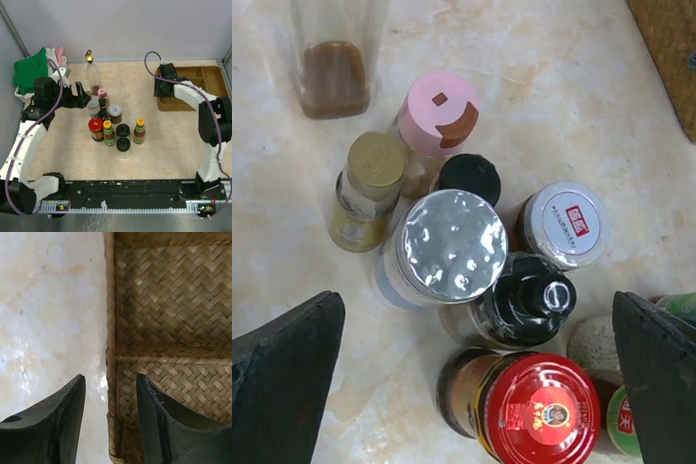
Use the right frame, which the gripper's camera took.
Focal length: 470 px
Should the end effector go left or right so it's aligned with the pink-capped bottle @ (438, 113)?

left

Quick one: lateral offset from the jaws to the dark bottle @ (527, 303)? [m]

right: 0.030 m

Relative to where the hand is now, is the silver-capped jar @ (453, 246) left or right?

left

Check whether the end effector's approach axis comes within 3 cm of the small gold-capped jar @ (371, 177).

no

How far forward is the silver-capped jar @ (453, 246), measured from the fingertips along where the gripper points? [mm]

approx. 70 mm

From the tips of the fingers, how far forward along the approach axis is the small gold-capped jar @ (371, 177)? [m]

approx. 0.090 m

